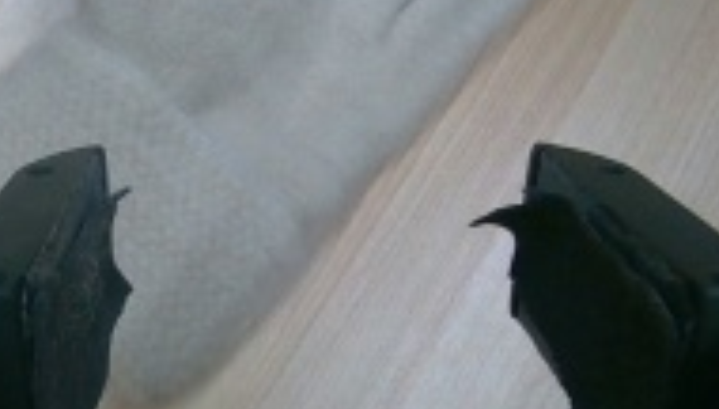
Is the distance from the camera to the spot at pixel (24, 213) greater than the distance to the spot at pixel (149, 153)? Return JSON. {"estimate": false}
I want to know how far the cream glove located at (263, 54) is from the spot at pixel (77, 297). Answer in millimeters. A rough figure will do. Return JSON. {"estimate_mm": 112}
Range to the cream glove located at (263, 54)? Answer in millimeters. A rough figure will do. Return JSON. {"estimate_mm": 190}
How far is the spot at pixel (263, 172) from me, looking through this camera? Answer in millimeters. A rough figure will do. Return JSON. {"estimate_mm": 183}
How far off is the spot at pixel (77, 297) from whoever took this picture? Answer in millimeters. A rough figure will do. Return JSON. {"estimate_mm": 87}
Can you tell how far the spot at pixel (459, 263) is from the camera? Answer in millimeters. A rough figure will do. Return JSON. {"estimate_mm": 204}
